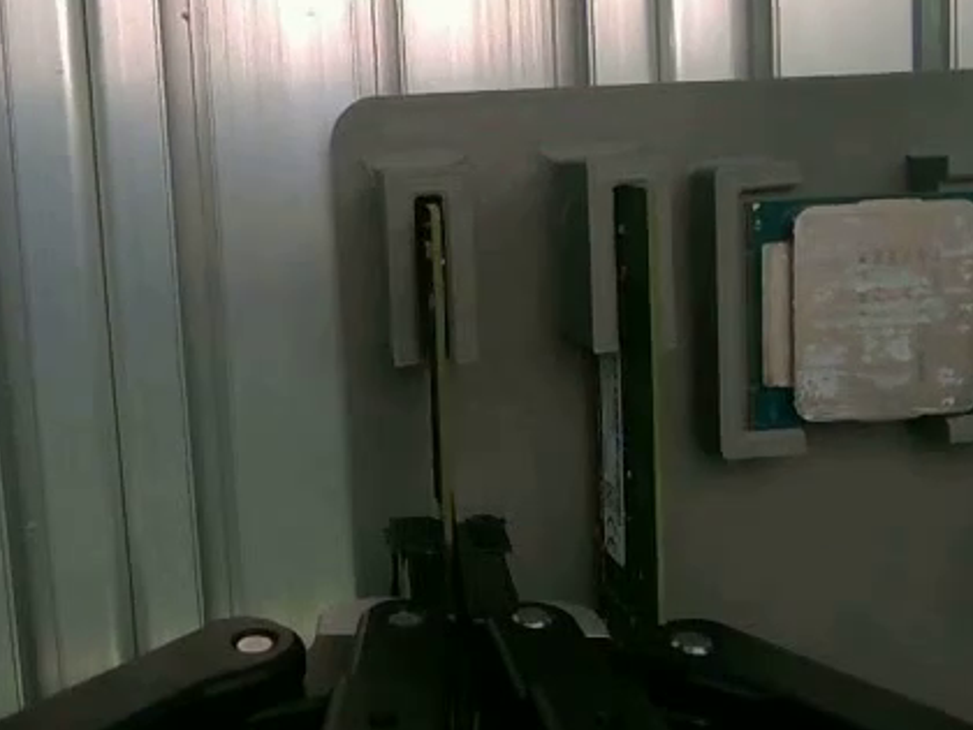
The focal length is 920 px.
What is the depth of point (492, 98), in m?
0.185
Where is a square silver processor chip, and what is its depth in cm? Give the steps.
Pixel: (895, 309)
Edges: (891, 200), (891, 418)
Apparent span = 418 - 200 = 218 px
Physical span ≈ 4.3 cm
Depth = focal length × physical span / apparent span = 920 × 4.3 / 218 = 18.1 cm
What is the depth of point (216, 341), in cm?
19.0
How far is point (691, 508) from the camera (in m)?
0.192
